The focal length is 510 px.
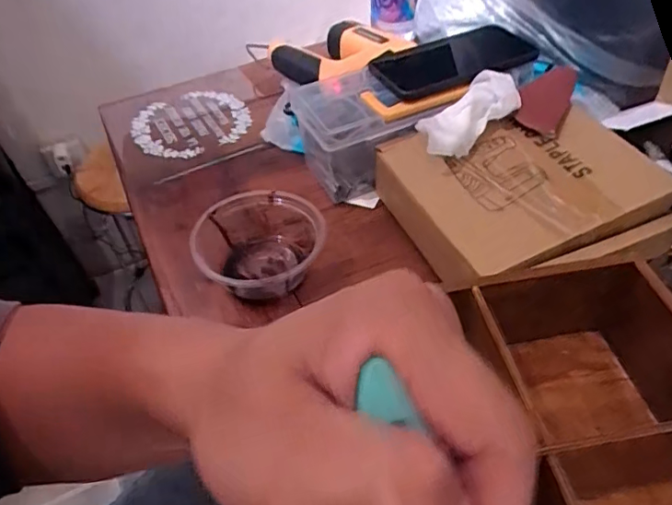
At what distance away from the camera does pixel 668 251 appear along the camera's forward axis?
0.439m

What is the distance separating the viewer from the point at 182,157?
2.036ft

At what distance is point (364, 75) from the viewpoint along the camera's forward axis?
0.555 m

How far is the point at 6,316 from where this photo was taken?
300 mm

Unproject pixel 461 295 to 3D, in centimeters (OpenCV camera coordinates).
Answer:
(8.5, 2.9, 34.5)

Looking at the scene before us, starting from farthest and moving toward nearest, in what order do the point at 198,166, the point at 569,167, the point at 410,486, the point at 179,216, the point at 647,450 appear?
1. the point at 198,166
2. the point at 179,216
3. the point at 569,167
4. the point at 647,450
5. the point at 410,486

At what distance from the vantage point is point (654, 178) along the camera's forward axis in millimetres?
413

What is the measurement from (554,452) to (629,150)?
28.5cm

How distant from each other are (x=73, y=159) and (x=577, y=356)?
115.9 cm

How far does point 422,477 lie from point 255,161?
547 millimetres

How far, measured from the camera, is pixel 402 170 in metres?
0.489

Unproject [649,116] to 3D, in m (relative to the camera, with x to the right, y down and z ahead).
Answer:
(0.304, -0.132, 0.498)

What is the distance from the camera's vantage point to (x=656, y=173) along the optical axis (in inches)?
16.33

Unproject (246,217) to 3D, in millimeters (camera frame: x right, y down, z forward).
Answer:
(-85, -34, 487)

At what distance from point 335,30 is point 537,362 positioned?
0.534m

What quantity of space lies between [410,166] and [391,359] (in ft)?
1.212

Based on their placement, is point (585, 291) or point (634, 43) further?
point (634, 43)

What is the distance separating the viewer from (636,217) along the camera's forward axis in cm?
40.6

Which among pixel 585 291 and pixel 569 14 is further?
pixel 569 14

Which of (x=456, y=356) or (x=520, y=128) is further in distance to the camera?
(x=520, y=128)

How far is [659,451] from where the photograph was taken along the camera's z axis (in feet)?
0.932

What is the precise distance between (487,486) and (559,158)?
38.1 centimetres

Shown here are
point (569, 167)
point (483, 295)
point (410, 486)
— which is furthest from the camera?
point (569, 167)
